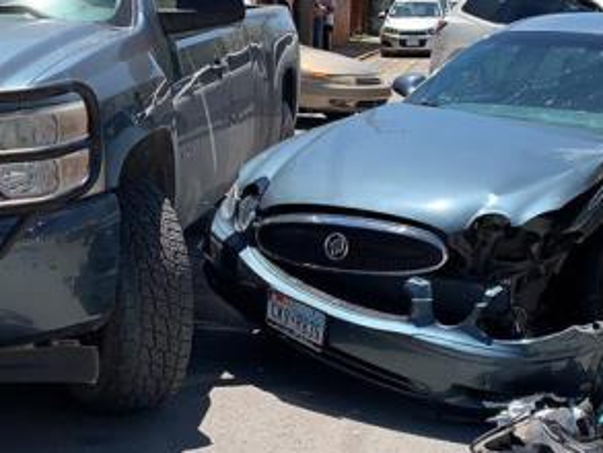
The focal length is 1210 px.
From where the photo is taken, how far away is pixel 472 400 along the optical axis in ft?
15.4

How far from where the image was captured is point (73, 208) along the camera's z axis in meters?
4.05

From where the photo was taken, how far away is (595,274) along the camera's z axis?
5013 mm

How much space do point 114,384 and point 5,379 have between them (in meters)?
0.67

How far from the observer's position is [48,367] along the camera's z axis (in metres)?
4.00

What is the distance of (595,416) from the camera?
4.64m

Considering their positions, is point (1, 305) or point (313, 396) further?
point (313, 396)

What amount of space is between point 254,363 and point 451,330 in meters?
1.32

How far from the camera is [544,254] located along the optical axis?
15.8 ft

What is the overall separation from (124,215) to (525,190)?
5.24 ft

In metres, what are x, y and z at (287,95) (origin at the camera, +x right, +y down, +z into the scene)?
(-0.10, -0.88, 8.09)

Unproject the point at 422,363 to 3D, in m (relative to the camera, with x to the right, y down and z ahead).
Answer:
(0.46, 0.52, 4.62)

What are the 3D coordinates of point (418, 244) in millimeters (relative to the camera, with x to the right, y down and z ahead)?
(463, 69, 4760)

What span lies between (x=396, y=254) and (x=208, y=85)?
5.19ft

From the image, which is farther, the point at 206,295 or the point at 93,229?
the point at 206,295

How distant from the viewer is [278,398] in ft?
17.0

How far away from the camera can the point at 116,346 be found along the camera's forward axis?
445cm

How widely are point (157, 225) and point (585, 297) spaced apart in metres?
1.81

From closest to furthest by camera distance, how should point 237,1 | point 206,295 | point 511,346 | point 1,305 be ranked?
1. point 1,305
2. point 511,346
3. point 237,1
4. point 206,295

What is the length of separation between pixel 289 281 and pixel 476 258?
2.68 feet

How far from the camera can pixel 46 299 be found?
3955 mm

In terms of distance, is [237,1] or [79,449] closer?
[79,449]

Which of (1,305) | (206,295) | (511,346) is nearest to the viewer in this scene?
(1,305)
